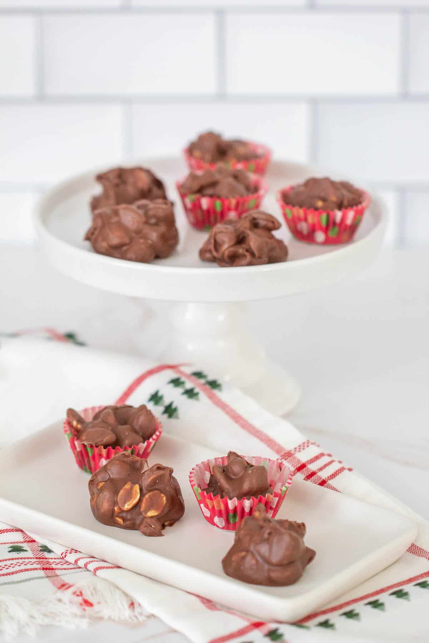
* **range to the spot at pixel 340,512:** 24.5in
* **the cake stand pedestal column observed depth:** 31.9in
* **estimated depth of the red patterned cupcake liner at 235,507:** 23.8in
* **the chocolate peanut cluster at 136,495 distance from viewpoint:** 24.1in
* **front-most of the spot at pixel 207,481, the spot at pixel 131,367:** the spot at pixel 207,481
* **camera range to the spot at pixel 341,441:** 29.6in
